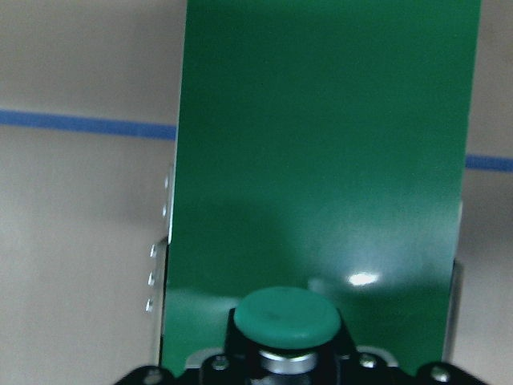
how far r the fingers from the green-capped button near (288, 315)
0.02 meters.
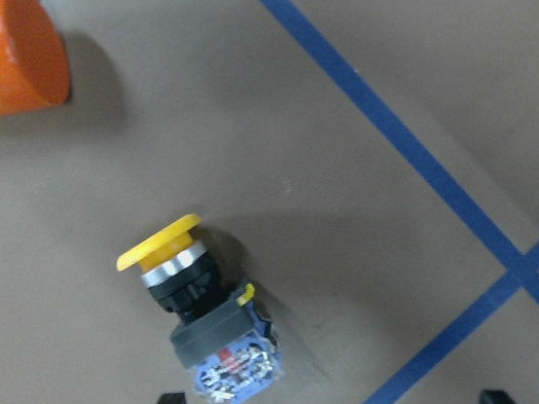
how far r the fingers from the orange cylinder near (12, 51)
0.17 meters.
